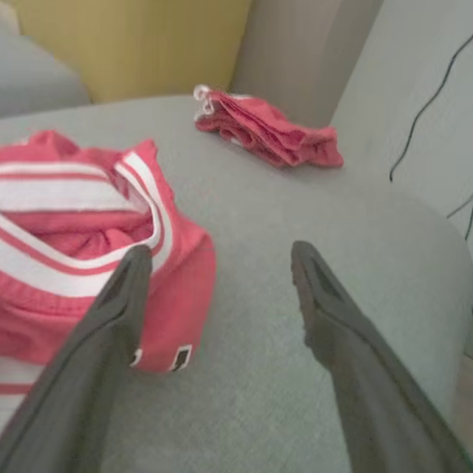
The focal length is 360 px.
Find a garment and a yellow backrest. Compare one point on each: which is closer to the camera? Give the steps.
Garment: pixel (247, 120), depth ~ 40.9 cm
Yellow backrest: pixel (132, 6), depth ~ 58.8 cm
Compare the depths: 40.9 < 58.8
Closer: garment
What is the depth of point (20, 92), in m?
0.547
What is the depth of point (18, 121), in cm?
38.4
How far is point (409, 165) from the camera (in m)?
0.898
